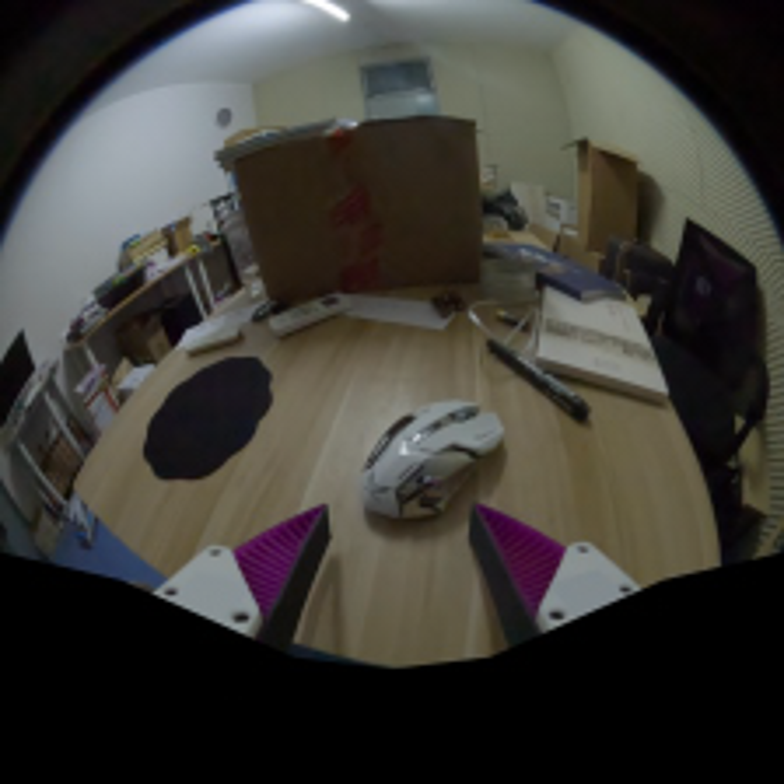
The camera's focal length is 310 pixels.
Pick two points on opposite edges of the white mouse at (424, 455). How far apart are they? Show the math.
Actual size ≈ 6.3 cm
Edges: (393, 429), (460, 485)
Size in the image = √((460 - 393)² + (485 - 429)²) = 87 px
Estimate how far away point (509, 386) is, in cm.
30.1
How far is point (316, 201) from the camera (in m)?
0.426
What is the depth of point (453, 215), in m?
0.437
